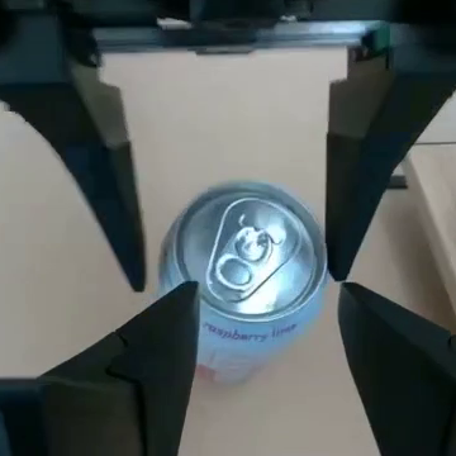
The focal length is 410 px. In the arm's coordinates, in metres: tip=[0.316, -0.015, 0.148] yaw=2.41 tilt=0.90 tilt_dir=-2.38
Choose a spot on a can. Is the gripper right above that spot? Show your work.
Can: at (247, 269)
Where the gripper would land: (256, 336)
Error right in the picture ≈ -0.004 m
Error up in the picture ≈ 0.021 m
Picture right, in the arm's axes = (cos(yaw), sin(yaw)) = (cos(2.41), sin(2.41)) = (-0.744, 0.668)
Picture up, in the arm's axes = (-sin(yaw), cos(yaw)) = (-0.668, -0.744)
Move = error right · picture right + error up · picture up = -0.004 · (-0.744, 0.668) + 0.021 · (-0.668, -0.744) = (-0.011, -0.018) m
Target = tip + move = (0.316, -0.015) + (-0.011, -0.018) = (0.305, -0.033) m
Length of the move = √((-0.011)² + (-0.018)²) = 0.021 m
Lined up (within 0.02 m)? 0.021 ≥ 0.02, so no
